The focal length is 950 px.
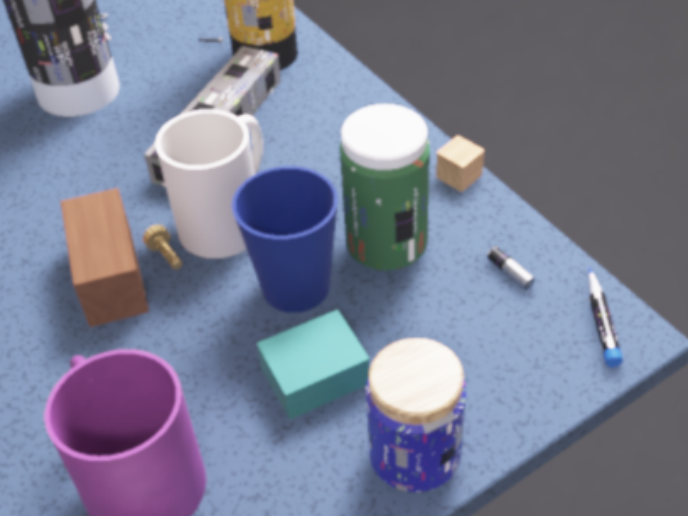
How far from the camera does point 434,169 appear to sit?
0.974 meters

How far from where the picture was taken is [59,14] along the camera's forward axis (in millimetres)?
971

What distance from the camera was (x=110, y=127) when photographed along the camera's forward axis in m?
1.043

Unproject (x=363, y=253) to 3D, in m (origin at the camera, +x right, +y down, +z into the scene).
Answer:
(0.018, -0.004, 0.868)

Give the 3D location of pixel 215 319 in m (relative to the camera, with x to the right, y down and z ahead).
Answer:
(-0.112, 0.054, 0.853)

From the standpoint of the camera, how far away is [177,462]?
26.53 inches

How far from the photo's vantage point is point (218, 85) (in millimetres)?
1024

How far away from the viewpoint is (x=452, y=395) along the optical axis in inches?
25.84

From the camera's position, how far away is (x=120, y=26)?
1176 mm

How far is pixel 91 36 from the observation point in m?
1.011

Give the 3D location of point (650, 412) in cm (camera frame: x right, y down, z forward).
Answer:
(48.1, 24.3, 147.1)

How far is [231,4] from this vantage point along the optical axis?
1043 mm
